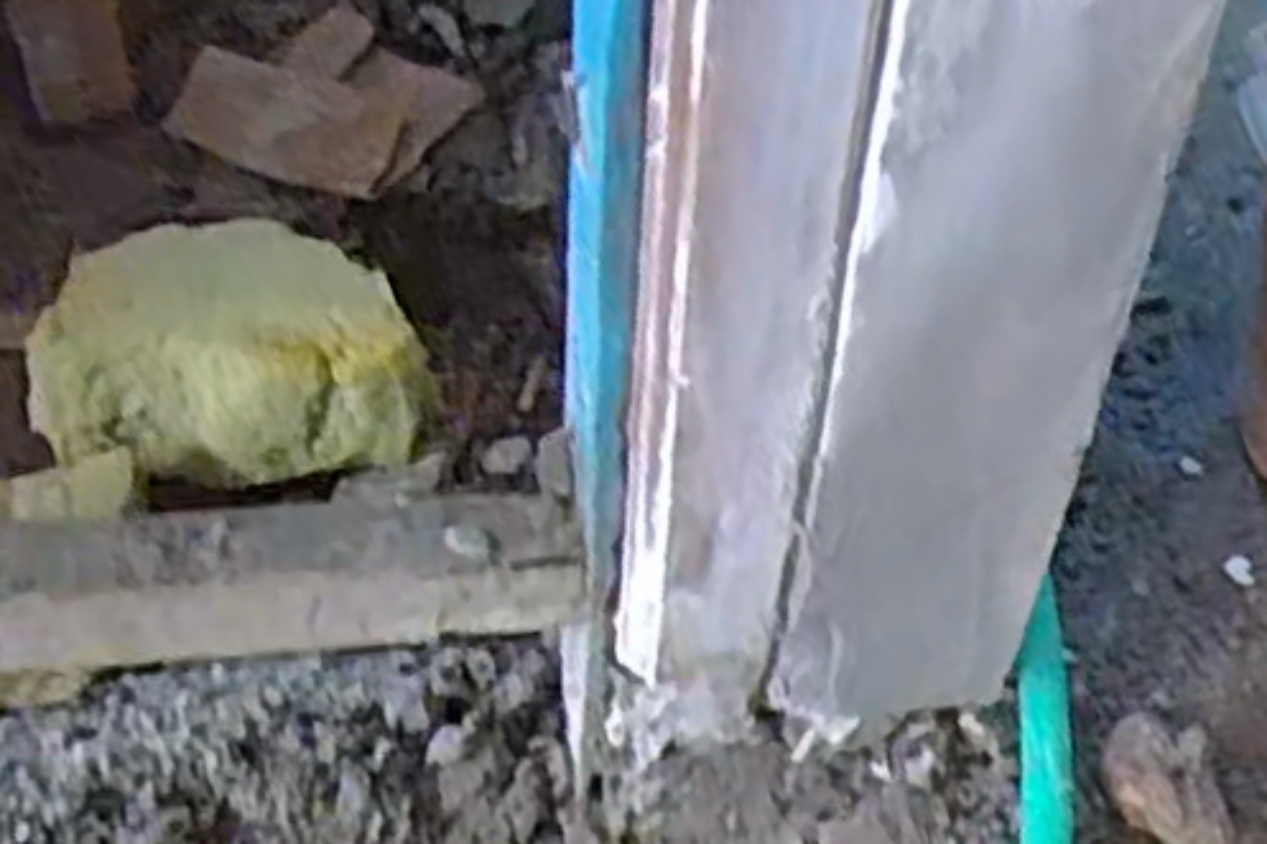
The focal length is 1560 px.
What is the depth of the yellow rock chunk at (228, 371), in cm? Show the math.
Edge pixels: (24, 353), (427, 355)
Real span ≈ 19.7 cm
Apparent span = sqrt((427 - 24)^2 + (355 - 353)^2) = 403 px
Distance from the camera = focal length * real span / apparent span = 1560 * 19.7 / 403 = 76.3 cm
